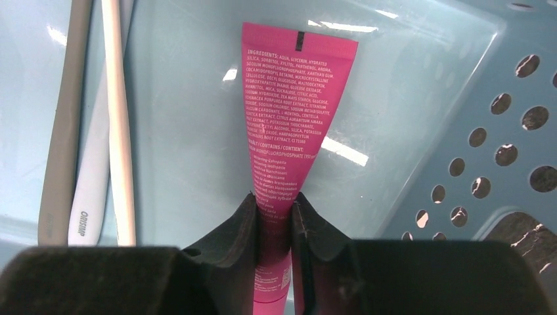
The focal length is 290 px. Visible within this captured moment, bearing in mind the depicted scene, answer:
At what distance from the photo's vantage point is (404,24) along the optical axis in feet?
0.375

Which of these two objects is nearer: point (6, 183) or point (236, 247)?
point (236, 247)

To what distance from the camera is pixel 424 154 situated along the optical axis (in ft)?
0.461

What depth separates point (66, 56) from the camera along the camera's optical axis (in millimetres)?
118

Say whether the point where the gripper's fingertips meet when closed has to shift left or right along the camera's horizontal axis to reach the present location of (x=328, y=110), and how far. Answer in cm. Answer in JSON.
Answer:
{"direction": "right", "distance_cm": 2.8}

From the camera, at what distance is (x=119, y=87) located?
0.384 ft

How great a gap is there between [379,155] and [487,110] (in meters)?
0.047

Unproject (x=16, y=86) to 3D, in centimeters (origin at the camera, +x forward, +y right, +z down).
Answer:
(12.7, -11.8, -3.3)

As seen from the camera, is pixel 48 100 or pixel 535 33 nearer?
pixel 535 33

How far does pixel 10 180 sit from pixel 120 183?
6.5cm

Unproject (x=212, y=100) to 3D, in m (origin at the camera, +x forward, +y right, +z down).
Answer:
(0.129, -0.030, -0.027)

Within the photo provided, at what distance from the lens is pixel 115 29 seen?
0.351 ft

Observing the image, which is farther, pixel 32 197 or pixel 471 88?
pixel 32 197

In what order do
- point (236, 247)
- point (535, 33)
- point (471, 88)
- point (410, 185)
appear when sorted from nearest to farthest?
point (236, 247), point (535, 33), point (471, 88), point (410, 185)

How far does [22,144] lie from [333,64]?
0.154m

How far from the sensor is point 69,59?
119 millimetres

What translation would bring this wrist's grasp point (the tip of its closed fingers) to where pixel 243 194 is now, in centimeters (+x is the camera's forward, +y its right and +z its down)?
(0.3, -1.1, 0.1)

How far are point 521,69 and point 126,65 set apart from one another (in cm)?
15.7

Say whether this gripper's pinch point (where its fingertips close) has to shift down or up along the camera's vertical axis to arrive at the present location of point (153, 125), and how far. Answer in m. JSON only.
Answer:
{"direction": "up", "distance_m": 0.034}

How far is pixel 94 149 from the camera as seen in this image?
0.136 m

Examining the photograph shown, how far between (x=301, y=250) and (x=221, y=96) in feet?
0.257

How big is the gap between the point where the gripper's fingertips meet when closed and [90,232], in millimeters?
102

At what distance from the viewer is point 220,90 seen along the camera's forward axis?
0.127 metres

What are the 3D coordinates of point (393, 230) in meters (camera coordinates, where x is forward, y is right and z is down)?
(0.154, 0.062, 0.038)

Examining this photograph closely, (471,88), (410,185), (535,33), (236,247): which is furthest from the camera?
(410,185)

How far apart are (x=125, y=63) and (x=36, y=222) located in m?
0.116

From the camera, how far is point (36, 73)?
124 mm
